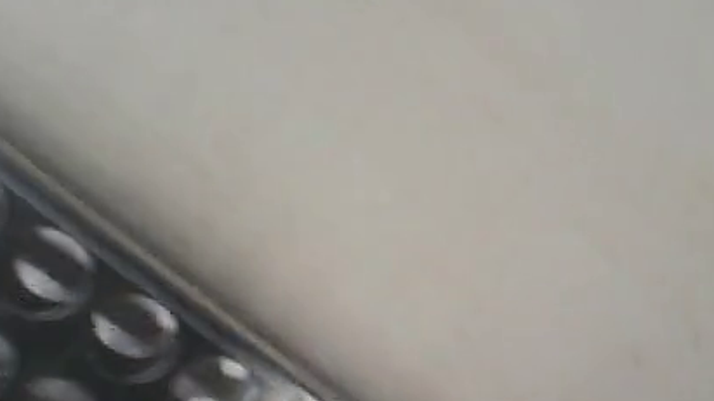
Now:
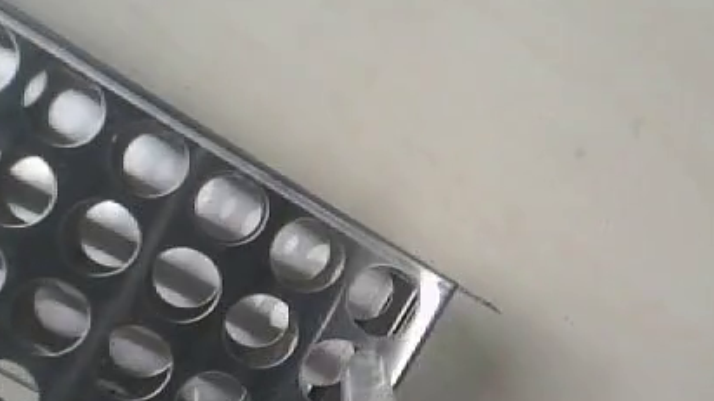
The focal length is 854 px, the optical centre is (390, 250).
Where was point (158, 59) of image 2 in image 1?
[206, 219]
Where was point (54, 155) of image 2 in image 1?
[109, 391]
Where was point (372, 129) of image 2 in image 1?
[425, 316]
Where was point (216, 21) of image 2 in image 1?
[275, 184]
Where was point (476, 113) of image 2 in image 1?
[535, 310]
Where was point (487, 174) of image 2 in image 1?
[537, 376]
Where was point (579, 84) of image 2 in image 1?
[643, 290]
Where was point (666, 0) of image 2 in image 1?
out of view
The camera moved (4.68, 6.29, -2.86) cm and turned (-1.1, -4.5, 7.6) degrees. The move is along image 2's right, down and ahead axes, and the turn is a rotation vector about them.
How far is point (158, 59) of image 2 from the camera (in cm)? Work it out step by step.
Same point in image 1: (206, 219)
Lens distortion: small
Corrected for the turn = (206, 219) rotated by (1.1, 4.5, -7.6) degrees = (271, 223)
Shift in y = 223 − 59 = 164 px
Pixels from centre = 223 − 250 = -27 px
Depth = (focal length × move down − pixels from centre × move ahead) ÷ shift = (854 × 6.29 − (-27) × (-2.86)) ÷ 164 = (5371.66 − 77.22) ÷ 164 = 5294.44 ÷ 164 = 32.3 cm
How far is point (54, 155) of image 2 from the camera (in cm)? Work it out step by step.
Same point in image 1: (109, 391)
Lens distortion: small
Corrected for the turn = (109, 391) rotated by (1.1, 4.5, -7.6) degrees = (202, 402)
Shift in y = 402 − 155 = 247 px
Pixels from centre = 402 − 250 = 152 px
Depth = (focal length × move down − pixels from centre × move ahead) ÷ shift = (854 × 6.29 − 152 × (-2.86)) ÷ 247 = (5371.66 − (-434.72)) ÷ 247 = 5806.38 ÷ 247 = 23.5 cm
